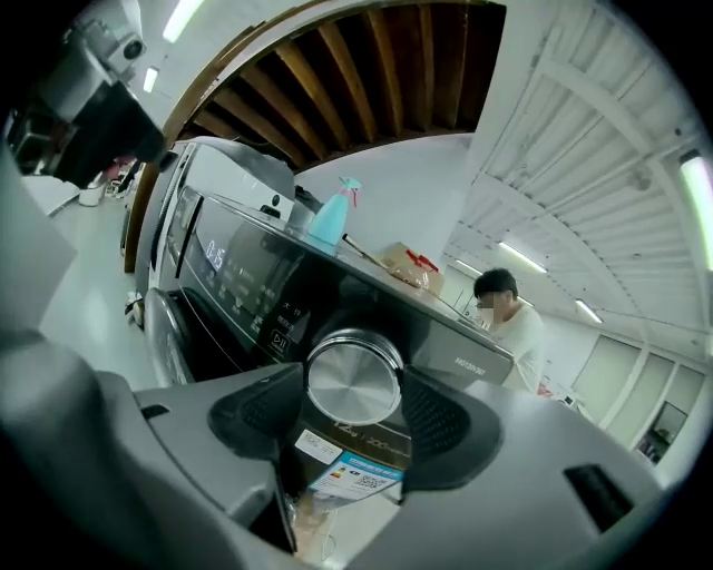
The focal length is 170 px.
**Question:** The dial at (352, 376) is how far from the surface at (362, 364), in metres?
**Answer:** 0.01 m.

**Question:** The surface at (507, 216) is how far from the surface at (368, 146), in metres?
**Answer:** 2.79 m.

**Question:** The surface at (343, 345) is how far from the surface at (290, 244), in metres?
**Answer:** 0.09 m.

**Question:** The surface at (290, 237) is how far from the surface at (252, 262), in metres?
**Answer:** 0.04 m.

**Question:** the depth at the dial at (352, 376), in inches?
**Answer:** 3 in.

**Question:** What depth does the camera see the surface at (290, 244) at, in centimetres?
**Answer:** 13 cm.

